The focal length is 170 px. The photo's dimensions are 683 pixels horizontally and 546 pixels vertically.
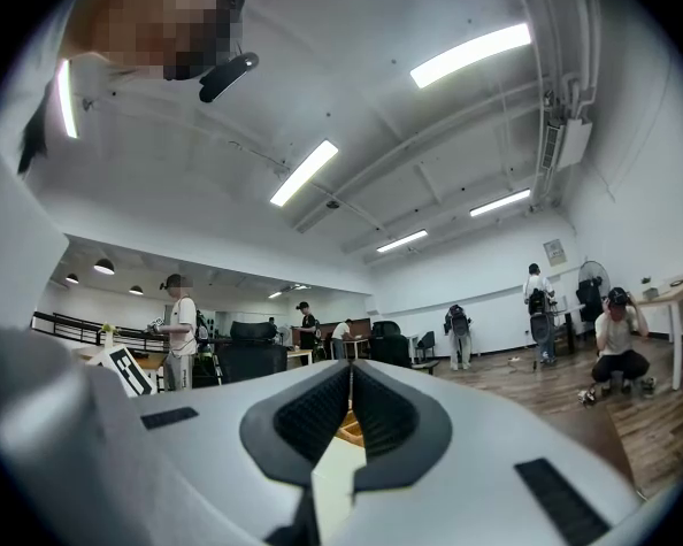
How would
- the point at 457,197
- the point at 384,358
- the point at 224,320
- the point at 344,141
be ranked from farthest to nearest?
1. the point at 224,320
2. the point at 457,197
3. the point at 344,141
4. the point at 384,358

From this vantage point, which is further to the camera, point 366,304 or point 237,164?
point 366,304

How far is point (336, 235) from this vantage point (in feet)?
14.739

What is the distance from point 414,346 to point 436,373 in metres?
1.416

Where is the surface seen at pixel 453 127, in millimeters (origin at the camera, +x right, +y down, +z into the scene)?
(1546, -2077, 1739)

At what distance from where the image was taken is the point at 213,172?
246.5cm

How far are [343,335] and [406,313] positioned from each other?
6.764ft

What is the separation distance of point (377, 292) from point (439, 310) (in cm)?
201.3

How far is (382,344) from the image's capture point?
161.3 centimetres

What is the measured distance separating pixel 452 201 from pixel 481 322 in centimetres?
290.1

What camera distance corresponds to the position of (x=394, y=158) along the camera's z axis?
2.368m

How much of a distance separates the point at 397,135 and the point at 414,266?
3497 millimetres

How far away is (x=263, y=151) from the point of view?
2249 millimetres

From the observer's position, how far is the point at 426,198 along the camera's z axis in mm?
3217

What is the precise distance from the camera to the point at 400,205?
3.454 m

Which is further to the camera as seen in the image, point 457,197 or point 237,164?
point 457,197

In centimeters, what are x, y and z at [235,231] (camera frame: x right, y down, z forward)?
(-199.1, -77.4, 294.9)

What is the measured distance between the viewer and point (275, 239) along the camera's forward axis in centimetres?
353.5

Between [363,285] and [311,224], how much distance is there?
8.079 ft

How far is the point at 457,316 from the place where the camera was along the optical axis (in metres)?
2.830

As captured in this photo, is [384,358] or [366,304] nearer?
[384,358]

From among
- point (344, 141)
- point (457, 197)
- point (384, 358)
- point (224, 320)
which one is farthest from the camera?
point (224, 320)

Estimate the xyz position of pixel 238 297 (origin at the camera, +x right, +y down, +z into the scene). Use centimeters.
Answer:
(-321.6, 74.3, 498.9)
